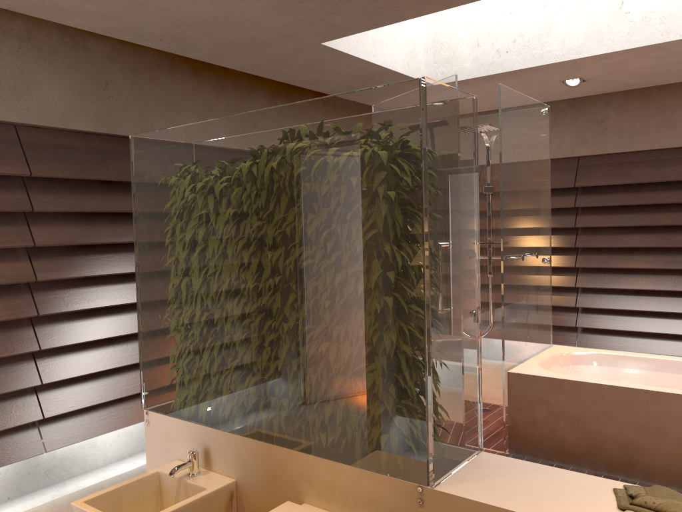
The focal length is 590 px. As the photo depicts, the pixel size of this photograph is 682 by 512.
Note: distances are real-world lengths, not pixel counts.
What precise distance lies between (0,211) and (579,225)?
471 centimetres

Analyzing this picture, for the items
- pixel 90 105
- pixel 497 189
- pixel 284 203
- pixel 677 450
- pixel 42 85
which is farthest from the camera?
pixel 497 189

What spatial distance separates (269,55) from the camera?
3793mm

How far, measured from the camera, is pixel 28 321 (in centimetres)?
324

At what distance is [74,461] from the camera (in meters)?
3.56

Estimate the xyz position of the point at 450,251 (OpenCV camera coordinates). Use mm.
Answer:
(336, -13, 1814)

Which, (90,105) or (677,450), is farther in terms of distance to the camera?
(90,105)

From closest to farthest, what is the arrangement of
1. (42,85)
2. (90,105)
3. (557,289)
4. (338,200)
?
1. (338,200)
2. (42,85)
3. (90,105)
4. (557,289)

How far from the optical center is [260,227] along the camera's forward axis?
2.11 meters

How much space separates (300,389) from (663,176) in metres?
4.41

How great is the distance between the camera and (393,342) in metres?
1.80

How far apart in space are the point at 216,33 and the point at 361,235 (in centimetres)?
206

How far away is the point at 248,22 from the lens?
317cm

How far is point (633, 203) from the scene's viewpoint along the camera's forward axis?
5253mm

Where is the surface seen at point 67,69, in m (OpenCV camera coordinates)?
(-1.58, -1.08, 3.41)

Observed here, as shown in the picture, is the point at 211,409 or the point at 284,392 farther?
the point at 211,409

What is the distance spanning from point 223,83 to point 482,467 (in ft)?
11.1

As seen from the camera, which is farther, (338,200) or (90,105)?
(90,105)

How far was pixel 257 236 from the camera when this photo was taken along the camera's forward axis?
212cm

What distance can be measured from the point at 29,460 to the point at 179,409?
1.51 metres

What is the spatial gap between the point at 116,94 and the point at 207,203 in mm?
1816

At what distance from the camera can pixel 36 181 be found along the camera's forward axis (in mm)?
3279

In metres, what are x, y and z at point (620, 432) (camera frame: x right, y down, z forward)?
(1.50, 0.94, 3.17)
